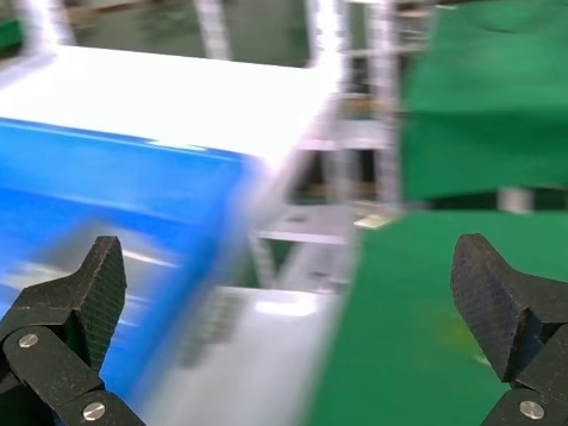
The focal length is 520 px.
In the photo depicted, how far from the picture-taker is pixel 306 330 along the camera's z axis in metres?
0.80

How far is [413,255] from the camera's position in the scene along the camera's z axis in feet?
2.53

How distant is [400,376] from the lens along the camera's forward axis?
1.918 feet

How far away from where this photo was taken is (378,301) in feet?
2.28

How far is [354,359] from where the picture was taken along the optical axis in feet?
2.01

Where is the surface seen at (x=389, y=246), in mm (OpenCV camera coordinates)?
(159, 52, 797)

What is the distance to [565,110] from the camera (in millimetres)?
1236

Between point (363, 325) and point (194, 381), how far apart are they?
26.1 centimetres

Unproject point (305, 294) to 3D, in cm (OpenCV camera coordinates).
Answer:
(3.4, 13.5, 86.3)

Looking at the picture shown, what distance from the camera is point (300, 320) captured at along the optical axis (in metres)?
0.81

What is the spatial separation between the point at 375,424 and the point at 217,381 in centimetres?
27.5

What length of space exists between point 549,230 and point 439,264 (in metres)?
0.19

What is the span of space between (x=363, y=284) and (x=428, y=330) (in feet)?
0.38

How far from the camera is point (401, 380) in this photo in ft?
1.90

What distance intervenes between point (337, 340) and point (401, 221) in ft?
0.93

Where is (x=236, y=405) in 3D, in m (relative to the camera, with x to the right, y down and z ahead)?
(-0.065, 0.261, 0.695)

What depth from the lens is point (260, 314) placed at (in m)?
0.83
